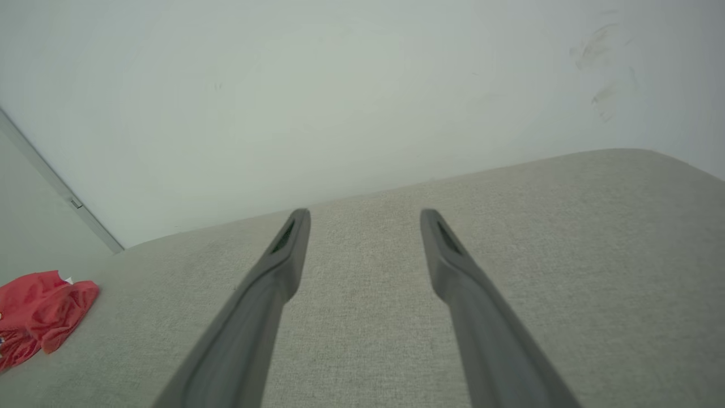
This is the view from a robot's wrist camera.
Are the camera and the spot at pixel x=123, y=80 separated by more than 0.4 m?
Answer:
Yes
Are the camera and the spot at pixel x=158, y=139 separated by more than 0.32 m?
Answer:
Yes
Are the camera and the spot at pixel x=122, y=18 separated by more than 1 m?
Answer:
No
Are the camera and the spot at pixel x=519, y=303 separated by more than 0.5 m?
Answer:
No
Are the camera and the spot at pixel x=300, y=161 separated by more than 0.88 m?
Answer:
No
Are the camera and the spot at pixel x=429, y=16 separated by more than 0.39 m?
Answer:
Yes
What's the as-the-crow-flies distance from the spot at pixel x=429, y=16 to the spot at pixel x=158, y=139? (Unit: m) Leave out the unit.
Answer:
0.688
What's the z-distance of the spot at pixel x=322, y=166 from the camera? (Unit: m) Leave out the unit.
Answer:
0.666
